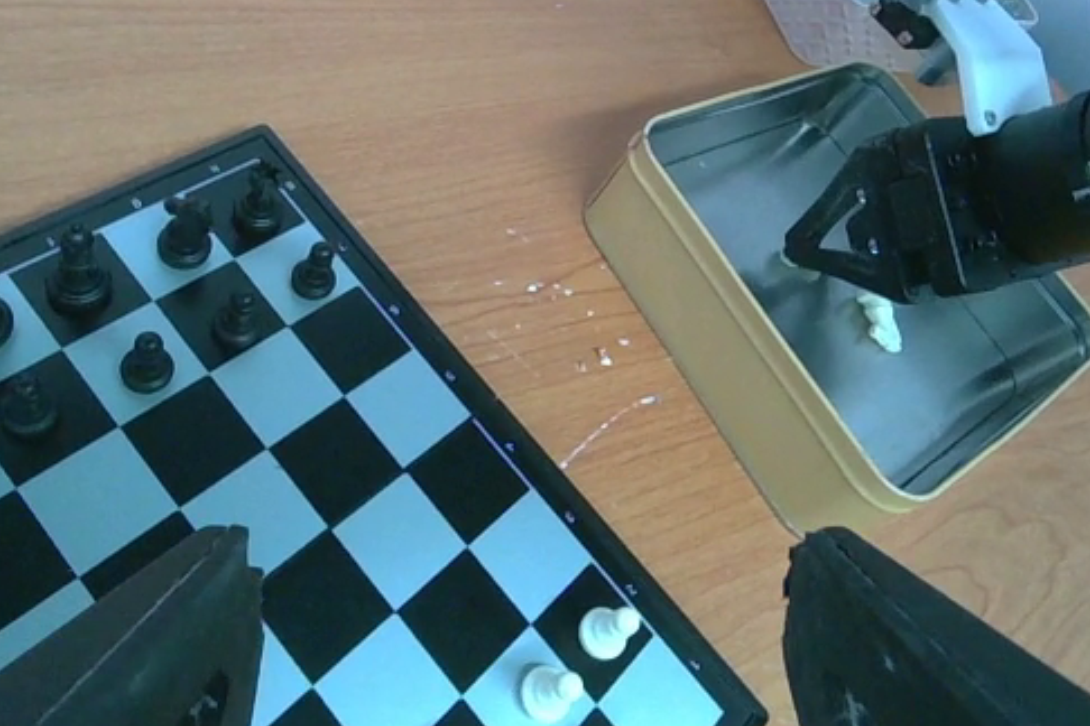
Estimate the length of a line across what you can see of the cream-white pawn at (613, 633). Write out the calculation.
True size ≈ 1.8 cm
Opposite edges: (579, 633), (635, 633)
Size in pixels = 635 - 579 = 56 px
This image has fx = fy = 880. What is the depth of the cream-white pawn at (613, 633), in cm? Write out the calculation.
Depth = focal length * true size / size in pixels = 880 * 1.8 / 56 = 28.3 cm
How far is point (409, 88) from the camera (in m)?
0.401
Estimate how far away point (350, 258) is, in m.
0.326
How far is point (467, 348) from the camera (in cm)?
34.2
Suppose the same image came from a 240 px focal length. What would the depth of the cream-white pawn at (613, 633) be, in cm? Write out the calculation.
Depth = focal length * true size / size in pixels = 240 * 1.8 / 56 = 7.7 cm
